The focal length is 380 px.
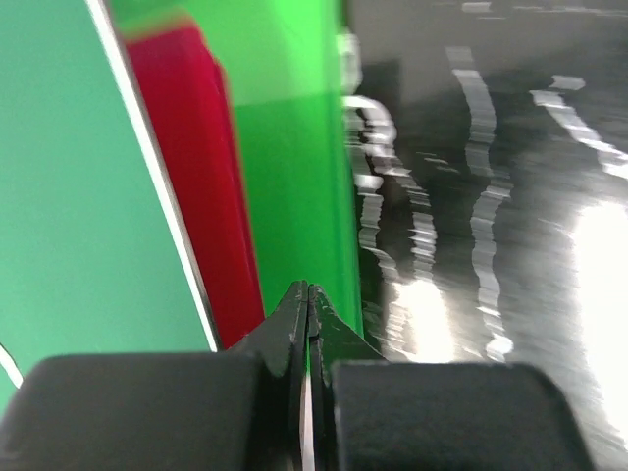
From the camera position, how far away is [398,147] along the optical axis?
0.585ft

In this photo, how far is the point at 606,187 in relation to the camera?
0.479 ft

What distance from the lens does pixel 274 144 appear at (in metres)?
0.207

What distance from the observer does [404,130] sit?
17.6 centimetres

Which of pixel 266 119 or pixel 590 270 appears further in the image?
pixel 266 119

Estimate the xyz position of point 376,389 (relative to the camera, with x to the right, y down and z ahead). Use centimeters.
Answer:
(0.5, 1.3, 3.2)

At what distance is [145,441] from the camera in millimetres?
29

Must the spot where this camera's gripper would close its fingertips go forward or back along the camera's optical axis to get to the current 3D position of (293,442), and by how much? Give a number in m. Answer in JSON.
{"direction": "back", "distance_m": 0.087}

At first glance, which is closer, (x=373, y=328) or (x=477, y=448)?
(x=477, y=448)

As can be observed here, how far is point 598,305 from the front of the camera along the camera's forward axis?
0.156 metres

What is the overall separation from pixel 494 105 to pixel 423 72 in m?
0.033

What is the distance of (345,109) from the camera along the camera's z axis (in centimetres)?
18.6

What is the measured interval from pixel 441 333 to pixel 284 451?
0.467ft

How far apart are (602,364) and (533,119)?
4.20 inches

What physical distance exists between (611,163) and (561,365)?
0.088m

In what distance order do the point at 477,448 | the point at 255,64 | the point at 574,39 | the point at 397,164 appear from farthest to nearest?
the point at 255,64 → the point at 397,164 → the point at 574,39 → the point at 477,448

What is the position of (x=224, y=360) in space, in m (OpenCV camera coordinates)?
(-0.008, 0.011, 0.034)

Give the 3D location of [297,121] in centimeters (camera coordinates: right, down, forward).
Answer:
(-0.9, -6.1, 19.8)

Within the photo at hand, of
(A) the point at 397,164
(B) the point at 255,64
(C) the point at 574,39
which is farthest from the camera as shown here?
(B) the point at 255,64

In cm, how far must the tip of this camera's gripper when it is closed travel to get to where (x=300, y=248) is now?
6.6

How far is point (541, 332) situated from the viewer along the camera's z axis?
16.7cm

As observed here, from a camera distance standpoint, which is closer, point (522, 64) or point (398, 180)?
point (522, 64)

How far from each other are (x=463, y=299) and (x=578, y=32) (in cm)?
11.6

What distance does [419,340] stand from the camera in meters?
0.194

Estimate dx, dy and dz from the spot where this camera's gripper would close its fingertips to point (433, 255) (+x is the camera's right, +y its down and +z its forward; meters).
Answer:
(0.058, -0.011, 0.033)

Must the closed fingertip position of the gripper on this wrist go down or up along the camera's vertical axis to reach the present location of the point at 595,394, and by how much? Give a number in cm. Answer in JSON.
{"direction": "down", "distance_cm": 4.8}
